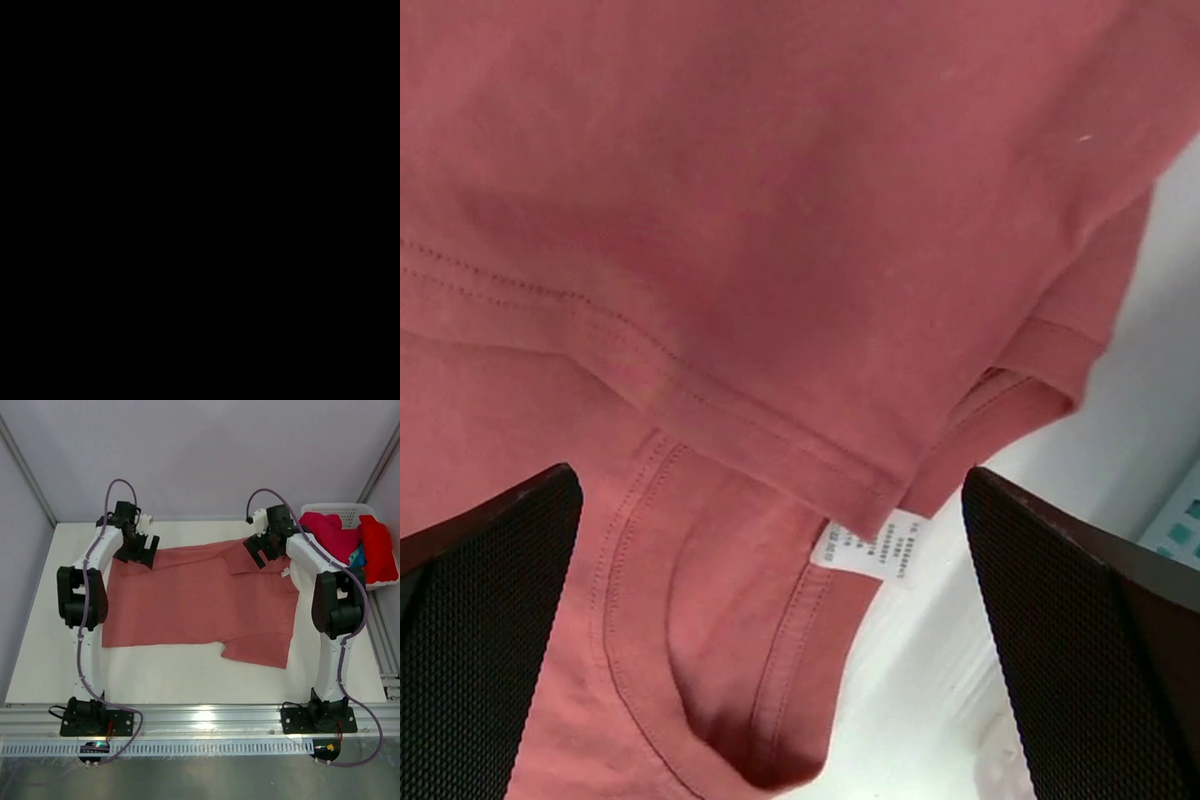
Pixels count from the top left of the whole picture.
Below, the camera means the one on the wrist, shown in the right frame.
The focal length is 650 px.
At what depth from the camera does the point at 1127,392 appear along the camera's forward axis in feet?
0.755

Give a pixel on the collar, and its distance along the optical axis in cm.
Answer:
(792, 658), 23.3 cm

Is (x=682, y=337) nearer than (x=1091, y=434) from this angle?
Yes

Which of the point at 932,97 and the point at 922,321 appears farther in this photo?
the point at 922,321

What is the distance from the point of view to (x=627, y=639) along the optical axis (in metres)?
0.211

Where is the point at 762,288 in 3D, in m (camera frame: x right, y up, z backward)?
(-0.011, 0.031, -0.183)

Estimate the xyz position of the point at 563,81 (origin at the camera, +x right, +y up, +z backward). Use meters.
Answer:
(-0.056, 0.076, -0.153)

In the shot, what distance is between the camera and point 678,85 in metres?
0.160

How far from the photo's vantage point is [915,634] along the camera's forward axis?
244 millimetres

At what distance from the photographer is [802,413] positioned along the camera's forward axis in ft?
0.651

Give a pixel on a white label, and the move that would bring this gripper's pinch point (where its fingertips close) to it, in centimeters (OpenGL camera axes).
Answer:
[872, 548], offset (3.2, -3.1, -6.9)

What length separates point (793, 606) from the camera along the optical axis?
226 millimetres

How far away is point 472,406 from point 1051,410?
180mm

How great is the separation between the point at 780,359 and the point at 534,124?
88 mm

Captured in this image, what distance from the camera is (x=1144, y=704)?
0.077 m

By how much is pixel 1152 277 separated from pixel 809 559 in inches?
5.81

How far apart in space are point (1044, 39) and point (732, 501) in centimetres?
15.8

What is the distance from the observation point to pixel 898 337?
19.9 centimetres

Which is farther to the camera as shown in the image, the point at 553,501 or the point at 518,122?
the point at 518,122
